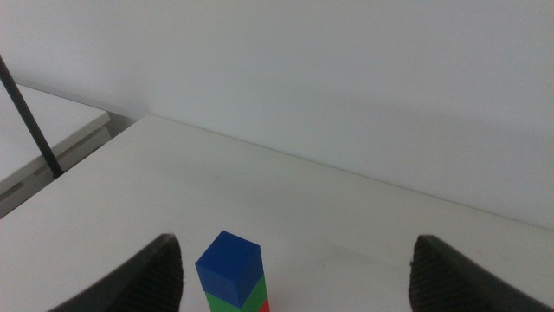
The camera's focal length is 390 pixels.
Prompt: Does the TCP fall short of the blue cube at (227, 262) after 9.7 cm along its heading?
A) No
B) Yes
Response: B)

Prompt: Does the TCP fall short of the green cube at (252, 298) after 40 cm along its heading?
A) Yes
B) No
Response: B)

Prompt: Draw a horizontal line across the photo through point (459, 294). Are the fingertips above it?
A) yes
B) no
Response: A)

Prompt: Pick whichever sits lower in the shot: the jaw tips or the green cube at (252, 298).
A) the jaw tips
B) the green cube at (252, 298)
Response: B)

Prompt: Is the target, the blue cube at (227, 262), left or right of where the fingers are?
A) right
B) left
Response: B)

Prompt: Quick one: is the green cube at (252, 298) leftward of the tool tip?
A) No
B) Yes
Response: B)

